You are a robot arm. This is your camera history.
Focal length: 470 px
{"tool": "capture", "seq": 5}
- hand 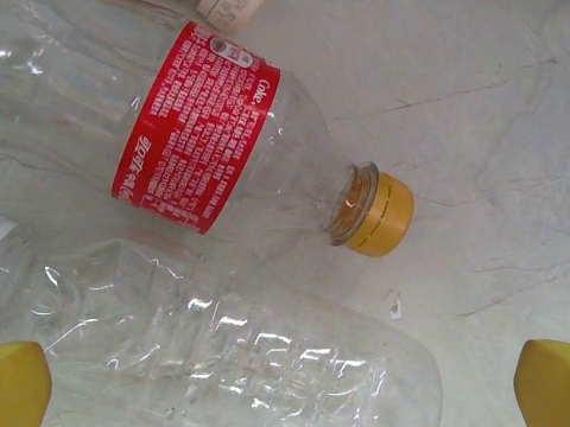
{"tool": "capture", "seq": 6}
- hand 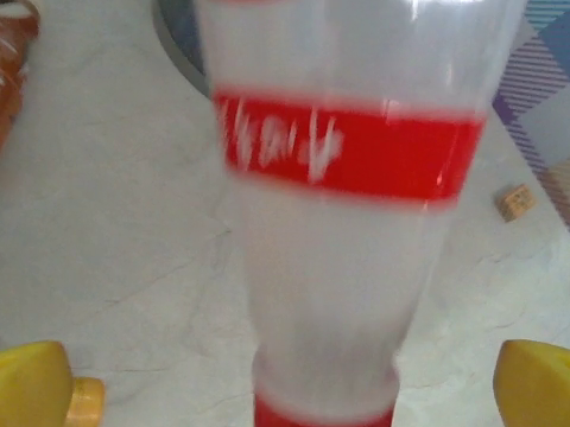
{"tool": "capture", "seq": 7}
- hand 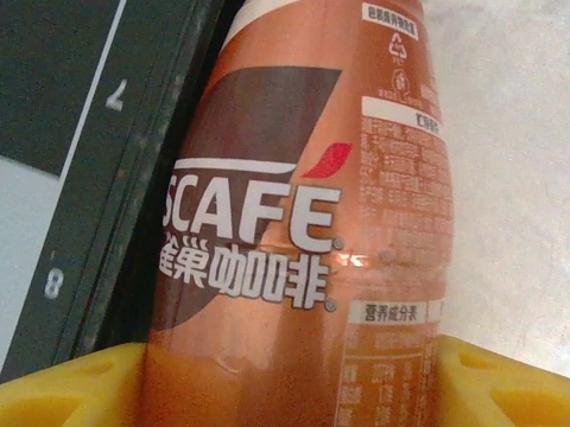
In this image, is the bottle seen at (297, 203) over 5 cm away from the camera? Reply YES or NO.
YES
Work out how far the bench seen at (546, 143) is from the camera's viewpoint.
Maybe 11.8 cm.
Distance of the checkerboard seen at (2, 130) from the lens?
Somewhere near 9.2 cm.
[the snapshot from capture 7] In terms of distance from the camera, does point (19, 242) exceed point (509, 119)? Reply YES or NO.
NO
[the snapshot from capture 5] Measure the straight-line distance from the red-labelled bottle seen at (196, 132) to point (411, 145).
That's roughly 12.1 cm.
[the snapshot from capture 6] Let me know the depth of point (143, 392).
27.1 cm.
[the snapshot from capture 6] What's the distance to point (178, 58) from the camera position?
Maybe 37.9 cm.
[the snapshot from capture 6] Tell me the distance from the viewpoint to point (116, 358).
Looks like 27.1 cm.
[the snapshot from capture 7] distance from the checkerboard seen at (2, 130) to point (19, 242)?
That's roughly 2.3 cm.
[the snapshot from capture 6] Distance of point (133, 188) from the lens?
32.1 cm from the camera.
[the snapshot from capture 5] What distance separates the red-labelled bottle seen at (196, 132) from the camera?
The depth is 12.3 cm.
